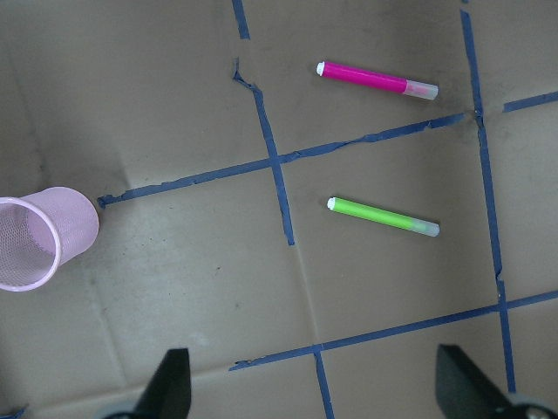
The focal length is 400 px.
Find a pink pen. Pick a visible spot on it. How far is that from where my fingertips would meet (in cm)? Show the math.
Where the fingertips would meet: at (311, 358), depth: about 16.0 cm
Pink pen: at (330, 70), depth: about 43.2 cm
Ahead = object depth - fingertip depth = 43.2 - 16.0 = 27.2 cm
Right of the fingertips: about 3.9 cm
Down from the fingertips: about -20.7 cm
Distance = sqrt(ahead^2 + right^2 + down^2) = sqrt(27.2^2 + 3.9^2 + (-20.7)^2) = 34.4 cm
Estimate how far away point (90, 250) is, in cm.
47.2
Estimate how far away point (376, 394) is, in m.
0.518
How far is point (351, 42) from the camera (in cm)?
43.8
